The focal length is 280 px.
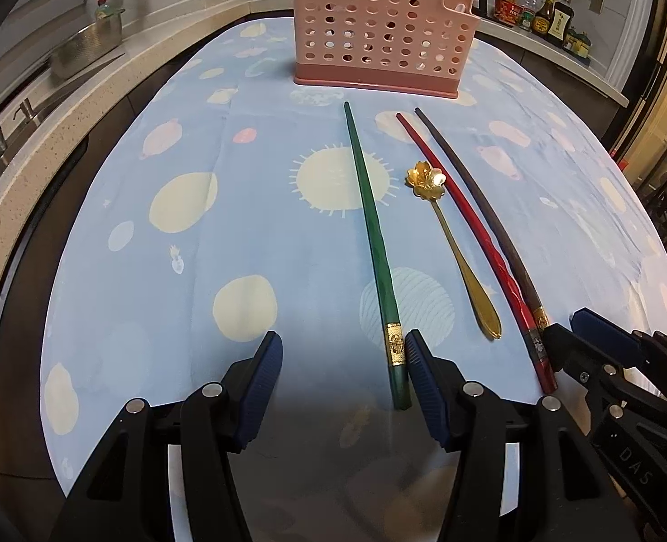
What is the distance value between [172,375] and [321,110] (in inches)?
8.90

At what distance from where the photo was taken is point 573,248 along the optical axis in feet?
0.50

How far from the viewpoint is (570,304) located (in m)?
0.13

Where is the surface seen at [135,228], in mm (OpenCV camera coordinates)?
(-134, -27, 153)

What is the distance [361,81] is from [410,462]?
1.028ft

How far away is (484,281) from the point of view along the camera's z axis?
0.14m

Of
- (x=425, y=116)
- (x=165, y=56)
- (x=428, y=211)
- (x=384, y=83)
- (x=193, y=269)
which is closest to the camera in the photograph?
(x=193, y=269)

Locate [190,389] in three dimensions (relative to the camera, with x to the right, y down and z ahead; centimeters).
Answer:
(-6.8, 5.6, 11.1)

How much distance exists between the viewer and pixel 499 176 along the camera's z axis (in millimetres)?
183

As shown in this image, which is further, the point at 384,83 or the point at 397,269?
the point at 384,83

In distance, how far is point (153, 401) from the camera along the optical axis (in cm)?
10.6

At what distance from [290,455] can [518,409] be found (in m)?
0.09

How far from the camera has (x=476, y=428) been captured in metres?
0.06

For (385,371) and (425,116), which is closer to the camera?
(385,371)

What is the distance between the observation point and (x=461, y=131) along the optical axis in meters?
0.21

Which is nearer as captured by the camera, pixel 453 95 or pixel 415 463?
pixel 415 463

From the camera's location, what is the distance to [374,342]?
0.407 ft

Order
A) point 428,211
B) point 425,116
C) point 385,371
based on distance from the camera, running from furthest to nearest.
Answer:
point 425,116, point 428,211, point 385,371

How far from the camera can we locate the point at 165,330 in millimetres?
123

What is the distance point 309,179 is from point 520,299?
0.486ft

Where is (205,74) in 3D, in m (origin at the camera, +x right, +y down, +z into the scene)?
(-0.169, -0.252, 0.267)

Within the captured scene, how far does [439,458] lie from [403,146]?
203 mm

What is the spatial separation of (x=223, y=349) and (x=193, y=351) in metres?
0.02
